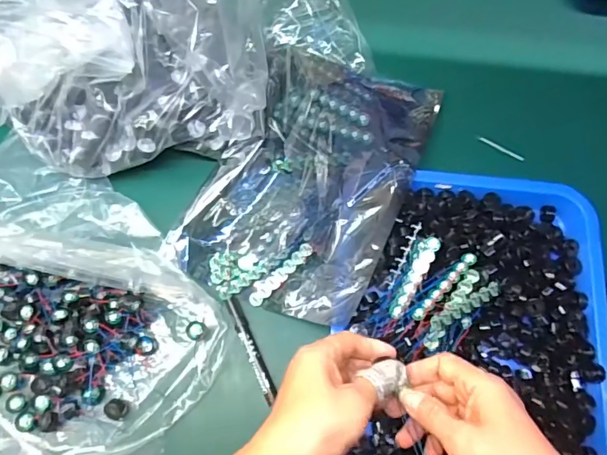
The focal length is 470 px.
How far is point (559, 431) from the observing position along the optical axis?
48.2cm

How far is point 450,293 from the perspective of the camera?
0.502m

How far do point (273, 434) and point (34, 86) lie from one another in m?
0.396

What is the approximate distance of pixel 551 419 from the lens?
48.5 centimetres

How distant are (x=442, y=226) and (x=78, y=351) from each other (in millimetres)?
426

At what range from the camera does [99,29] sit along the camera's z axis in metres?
0.467

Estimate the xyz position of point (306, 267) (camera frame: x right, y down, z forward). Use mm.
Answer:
(3, 46, 551)

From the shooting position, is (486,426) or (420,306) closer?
(486,426)

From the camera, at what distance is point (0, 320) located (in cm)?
53.6

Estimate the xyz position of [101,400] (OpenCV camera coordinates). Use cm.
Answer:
(-22.1, 18.9, 51.6)

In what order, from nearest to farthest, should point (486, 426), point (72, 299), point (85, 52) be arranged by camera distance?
point (486, 426) → point (85, 52) → point (72, 299)

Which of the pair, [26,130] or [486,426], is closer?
[486,426]

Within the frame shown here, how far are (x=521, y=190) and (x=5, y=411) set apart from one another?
25.41 inches

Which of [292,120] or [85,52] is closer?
[85,52]

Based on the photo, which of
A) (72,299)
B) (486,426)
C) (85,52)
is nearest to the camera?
(486,426)

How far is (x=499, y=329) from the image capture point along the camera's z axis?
512mm

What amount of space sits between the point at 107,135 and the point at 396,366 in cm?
40.2

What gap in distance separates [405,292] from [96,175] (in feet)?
1.284

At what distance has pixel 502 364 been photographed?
0.514 m

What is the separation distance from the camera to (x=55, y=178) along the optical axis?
0.600m

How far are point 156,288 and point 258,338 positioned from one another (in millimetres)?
131

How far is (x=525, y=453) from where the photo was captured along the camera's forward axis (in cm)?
29.0

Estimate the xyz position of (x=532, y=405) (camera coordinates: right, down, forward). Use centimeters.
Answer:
(23.8, 18.5, 49.2)
